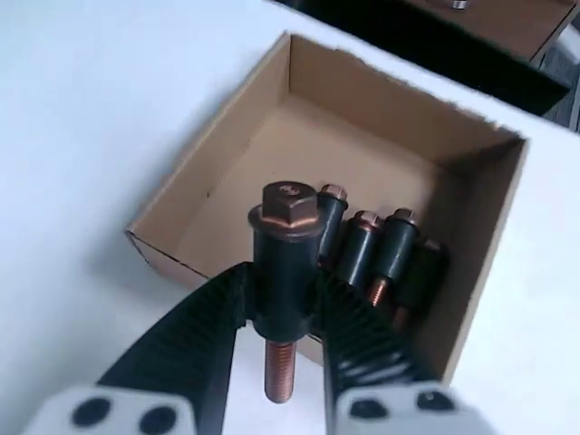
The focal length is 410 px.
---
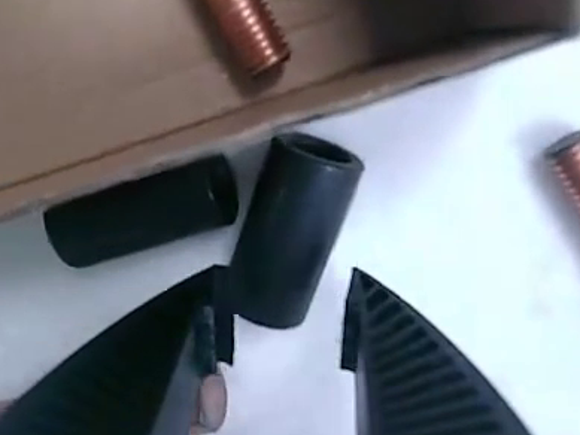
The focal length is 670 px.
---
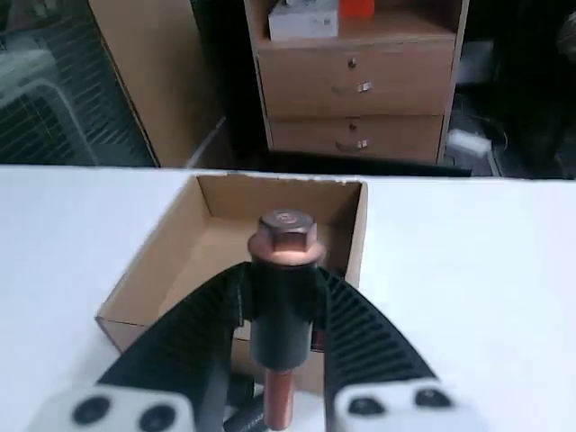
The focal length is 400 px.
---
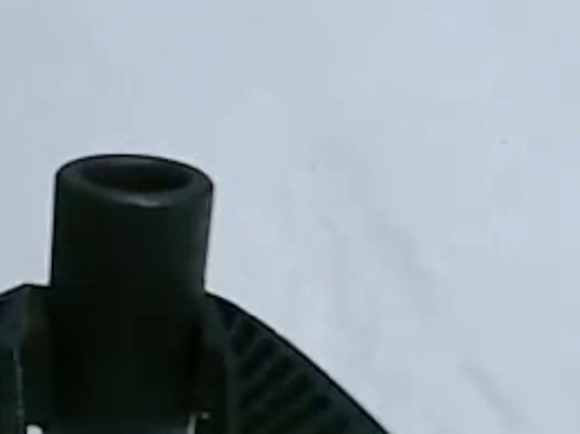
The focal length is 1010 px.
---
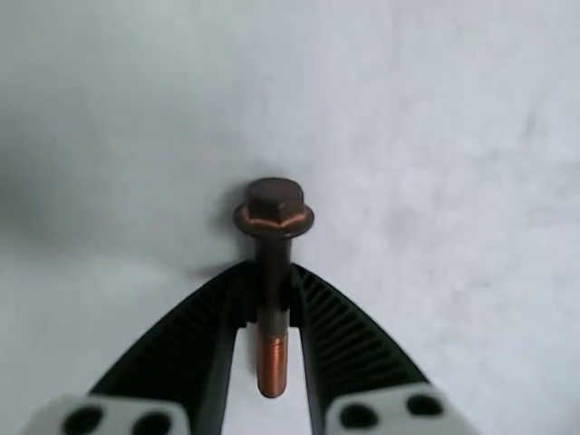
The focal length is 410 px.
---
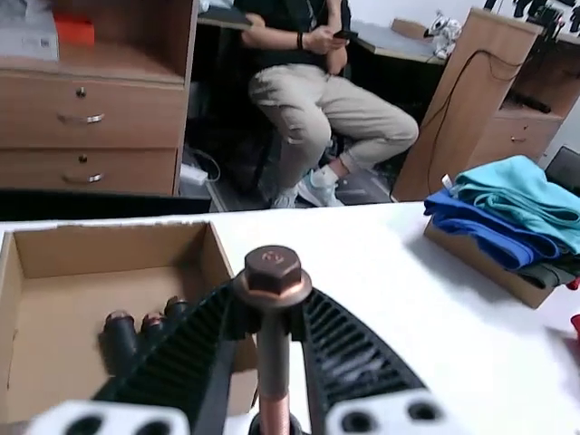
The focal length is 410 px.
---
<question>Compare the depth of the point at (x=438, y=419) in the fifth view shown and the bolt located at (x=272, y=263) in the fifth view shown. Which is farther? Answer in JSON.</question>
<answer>{"estimate": "bolt located at (x=272, y=263) in the fifth view shown"}</answer>
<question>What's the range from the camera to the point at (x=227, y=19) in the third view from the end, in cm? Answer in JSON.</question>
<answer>{"estimate_cm": 27.2}</answer>
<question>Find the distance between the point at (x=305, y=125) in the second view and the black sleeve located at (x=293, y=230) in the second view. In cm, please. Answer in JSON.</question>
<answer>{"estimate_cm": 2.3}</answer>
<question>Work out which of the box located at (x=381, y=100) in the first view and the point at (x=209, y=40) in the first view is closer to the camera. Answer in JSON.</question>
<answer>{"estimate": "box located at (x=381, y=100) in the first view"}</answer>
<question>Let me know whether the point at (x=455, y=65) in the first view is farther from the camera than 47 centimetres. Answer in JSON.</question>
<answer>{"estimate": true}</answer>
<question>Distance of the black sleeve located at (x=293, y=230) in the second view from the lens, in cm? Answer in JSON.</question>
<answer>{"estimate_cm": 12.4}</answer>
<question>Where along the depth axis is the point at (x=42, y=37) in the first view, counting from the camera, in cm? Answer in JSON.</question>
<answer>{"estimate_cm": 29.3}</answer>
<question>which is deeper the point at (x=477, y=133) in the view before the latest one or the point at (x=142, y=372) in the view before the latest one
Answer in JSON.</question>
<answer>{"estimate": "point at (x=477, y=133) in the view before the latest one"}</answer>
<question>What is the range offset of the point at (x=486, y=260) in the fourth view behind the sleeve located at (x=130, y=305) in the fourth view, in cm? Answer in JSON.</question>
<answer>{"estimate_cm": 9.1}</answer>
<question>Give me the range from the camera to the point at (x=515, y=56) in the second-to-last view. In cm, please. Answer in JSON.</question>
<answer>{"estimate_cm": 9.9}</answer>
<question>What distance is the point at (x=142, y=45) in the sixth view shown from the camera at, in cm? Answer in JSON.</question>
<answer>{"estimate_cm": 121.8}</answer>
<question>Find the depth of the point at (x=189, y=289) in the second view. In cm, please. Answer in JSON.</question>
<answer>{"estimate_cm": 12.7}</answer>
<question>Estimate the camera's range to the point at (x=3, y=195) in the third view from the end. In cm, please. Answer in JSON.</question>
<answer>{"estimate_cm": 24.2}</answer>
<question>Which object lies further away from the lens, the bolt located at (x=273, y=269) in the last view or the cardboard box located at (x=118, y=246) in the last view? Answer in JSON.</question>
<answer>{"estimate": "cardboard box"}</answer>
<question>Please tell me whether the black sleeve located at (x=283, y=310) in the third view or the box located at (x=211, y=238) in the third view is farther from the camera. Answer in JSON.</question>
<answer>{"estimate": "box"}</answer>
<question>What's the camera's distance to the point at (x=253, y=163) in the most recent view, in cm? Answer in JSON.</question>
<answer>{"estimate_cm": 203.2}</answer>
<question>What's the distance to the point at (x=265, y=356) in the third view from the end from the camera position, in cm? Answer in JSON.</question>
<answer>{"estimate_cm": 12.1}</answer>
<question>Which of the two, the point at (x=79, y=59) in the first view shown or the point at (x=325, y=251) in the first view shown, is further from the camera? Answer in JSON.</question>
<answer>{"estimate": "point at (x=79, y=59) in the first view shown"}</answer>
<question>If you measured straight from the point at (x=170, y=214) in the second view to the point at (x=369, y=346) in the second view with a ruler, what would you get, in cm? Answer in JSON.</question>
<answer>{"estimate_cm": 4.5}</answer>
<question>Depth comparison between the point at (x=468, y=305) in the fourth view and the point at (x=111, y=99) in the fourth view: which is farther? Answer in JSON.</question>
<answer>{"estimate": "point at (x=111, y=99) in the fourth view"}</answer>
